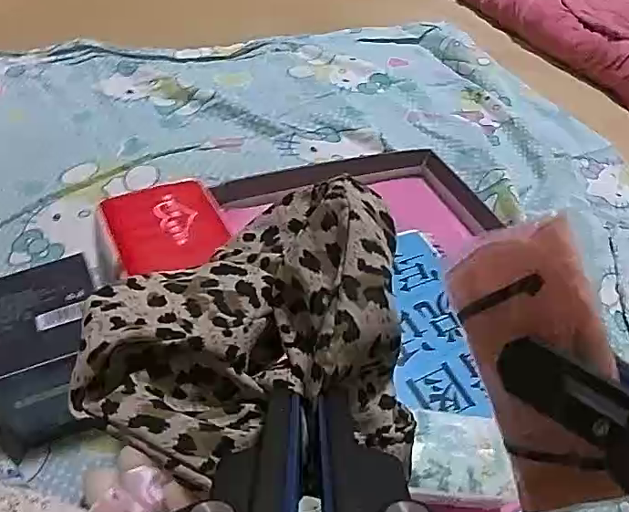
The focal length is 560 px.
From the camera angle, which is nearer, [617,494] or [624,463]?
[624,463]

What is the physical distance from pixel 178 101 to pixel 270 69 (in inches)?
4.91

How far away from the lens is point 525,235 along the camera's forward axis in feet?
0.515

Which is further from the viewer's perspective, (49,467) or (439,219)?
(439,219)

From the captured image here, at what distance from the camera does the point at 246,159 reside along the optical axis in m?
0.500

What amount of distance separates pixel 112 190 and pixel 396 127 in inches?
11.83

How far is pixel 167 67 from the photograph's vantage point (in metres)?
0.574

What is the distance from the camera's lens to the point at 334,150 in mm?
536

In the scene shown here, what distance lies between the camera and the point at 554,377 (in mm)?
149

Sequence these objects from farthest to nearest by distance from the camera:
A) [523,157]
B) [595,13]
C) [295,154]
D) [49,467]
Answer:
1. [595,13]
2. [523,157]
3. [295,154]
4. [49,467]

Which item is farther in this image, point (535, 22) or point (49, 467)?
point (535, 22)

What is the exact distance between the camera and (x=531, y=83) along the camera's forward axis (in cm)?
73.6

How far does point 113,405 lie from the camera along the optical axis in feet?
0.362

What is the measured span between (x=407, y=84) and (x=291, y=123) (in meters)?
0.178

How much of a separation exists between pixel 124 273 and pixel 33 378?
0.074 metres

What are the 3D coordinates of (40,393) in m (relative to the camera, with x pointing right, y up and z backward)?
(-0.147, -0.074, -0.269)

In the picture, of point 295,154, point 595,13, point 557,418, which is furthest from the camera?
point 595,13

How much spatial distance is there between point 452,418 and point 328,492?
0.835 ft

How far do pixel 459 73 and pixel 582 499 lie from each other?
0.633 m

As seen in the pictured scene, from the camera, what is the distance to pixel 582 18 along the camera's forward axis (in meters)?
0.789

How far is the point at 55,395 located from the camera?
0.905 ft

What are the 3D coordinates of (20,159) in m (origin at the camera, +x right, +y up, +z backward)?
(-0.260, 0.086, -0.443)

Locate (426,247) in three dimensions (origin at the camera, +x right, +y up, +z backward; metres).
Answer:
(0.092, 0.007, -0.454)
